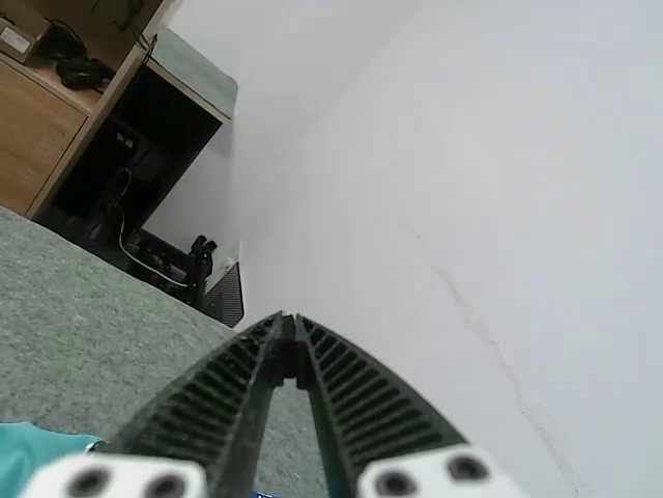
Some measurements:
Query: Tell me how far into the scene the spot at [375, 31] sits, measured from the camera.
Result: 1572 millimeters
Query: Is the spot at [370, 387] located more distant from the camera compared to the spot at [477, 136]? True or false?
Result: False
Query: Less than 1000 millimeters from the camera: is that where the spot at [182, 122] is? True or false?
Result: False
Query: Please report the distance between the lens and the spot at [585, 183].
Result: 702 millimeters
